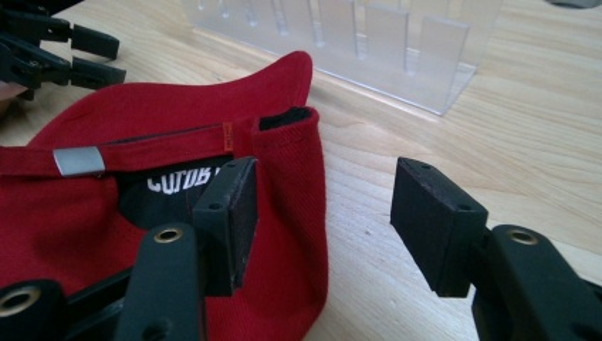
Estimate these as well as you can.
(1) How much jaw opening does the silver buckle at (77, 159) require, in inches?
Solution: 0.6 in, roughly.
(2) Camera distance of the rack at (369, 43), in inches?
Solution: That's 8.5 in.
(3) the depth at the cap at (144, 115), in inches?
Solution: Around 9.0 in.
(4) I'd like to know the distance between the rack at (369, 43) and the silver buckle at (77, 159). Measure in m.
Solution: About 0.199 m apart.
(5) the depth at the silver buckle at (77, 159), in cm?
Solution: Close to 17.4 cm.
